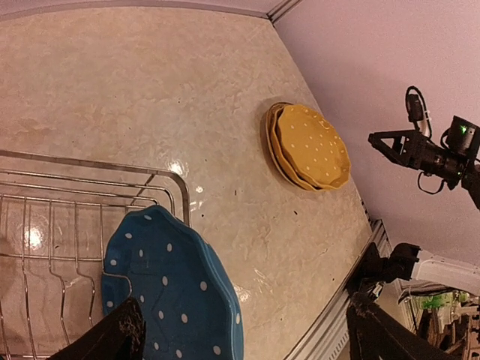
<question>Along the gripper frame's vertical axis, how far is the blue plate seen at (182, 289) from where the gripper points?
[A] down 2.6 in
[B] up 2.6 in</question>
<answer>A</answer>
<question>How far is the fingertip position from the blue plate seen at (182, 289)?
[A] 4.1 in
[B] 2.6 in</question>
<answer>A</answer>
